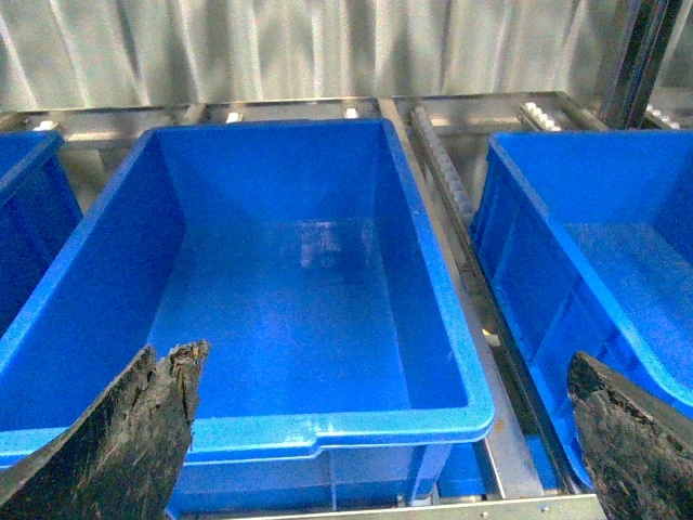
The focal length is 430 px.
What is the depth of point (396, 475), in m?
0.346
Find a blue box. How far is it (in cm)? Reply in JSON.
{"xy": [25, 159], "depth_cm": 56.5}
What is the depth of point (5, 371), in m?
0.304
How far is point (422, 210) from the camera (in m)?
0.500
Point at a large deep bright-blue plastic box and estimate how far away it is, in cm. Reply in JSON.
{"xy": [277, 243], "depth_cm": 70.7}
